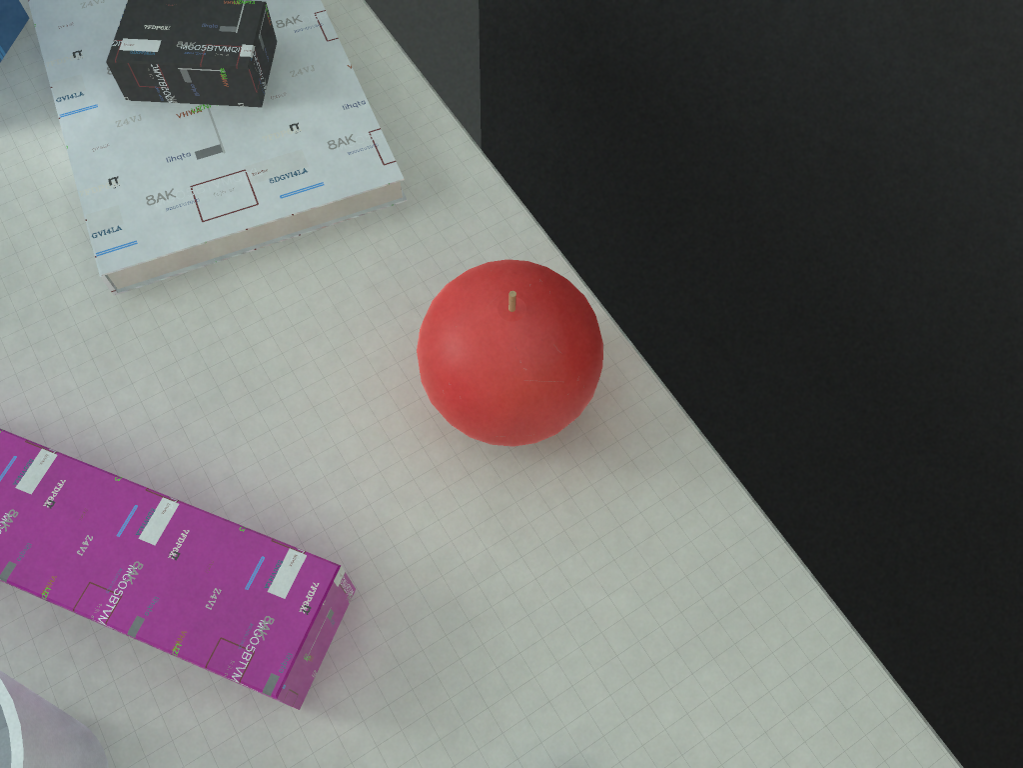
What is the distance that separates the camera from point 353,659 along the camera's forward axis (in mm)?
320

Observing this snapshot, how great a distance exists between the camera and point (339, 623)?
0.324 meters

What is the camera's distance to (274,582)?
0.294m

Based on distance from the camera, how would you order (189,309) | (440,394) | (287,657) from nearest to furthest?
(287,657), (440,394), (189,309)

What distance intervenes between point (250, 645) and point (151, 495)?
0.218 ft

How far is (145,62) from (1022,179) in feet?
1.421

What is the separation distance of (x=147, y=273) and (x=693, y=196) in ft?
1.537

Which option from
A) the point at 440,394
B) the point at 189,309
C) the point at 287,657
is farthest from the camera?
the point at 189,309

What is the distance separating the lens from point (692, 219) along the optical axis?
735 mm

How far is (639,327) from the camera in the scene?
3.072 ft

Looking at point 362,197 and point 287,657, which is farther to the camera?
point 362,197

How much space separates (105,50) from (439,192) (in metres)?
0.184

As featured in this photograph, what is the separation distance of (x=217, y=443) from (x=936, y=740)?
29.8 cm

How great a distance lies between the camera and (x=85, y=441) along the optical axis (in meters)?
0.356

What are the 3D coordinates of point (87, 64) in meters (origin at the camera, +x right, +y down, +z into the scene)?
(-0.209, -0.158, 0.425)

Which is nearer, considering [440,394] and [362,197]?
[440,394]

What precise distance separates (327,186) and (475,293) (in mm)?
122

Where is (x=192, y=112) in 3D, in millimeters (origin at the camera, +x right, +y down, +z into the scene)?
(-153, -130, 413)

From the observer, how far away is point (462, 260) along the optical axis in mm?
399

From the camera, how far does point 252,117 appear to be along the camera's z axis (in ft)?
1.354

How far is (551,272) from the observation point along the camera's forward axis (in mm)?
329

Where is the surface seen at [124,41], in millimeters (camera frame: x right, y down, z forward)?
(-179, -158, 398)
